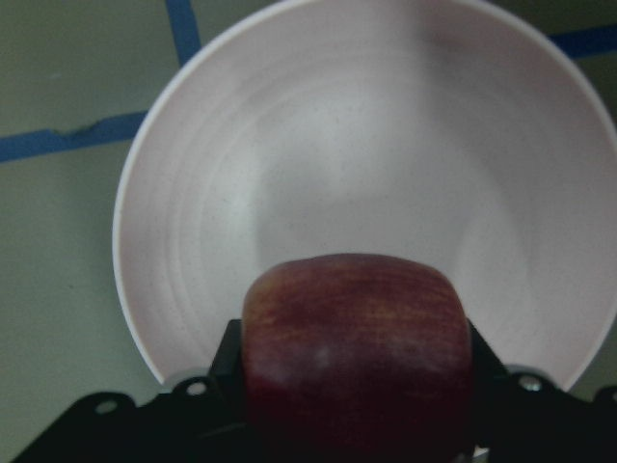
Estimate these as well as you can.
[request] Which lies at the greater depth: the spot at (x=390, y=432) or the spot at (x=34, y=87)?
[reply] the spot at (x=34, y=87)
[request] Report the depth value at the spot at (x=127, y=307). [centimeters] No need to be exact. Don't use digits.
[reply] seventeen centimetres
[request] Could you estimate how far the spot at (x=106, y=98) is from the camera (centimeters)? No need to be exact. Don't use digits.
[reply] eighteen centimetres
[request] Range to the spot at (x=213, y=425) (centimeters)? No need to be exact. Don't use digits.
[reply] nine centimetres
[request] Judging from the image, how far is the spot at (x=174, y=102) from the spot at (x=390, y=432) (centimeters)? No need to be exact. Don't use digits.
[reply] thirteen centimetres
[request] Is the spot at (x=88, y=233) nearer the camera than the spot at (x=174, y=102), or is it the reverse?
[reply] the spot at (x=174, y=102)
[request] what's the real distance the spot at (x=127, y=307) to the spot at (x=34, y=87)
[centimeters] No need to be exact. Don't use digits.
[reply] nine centimetres
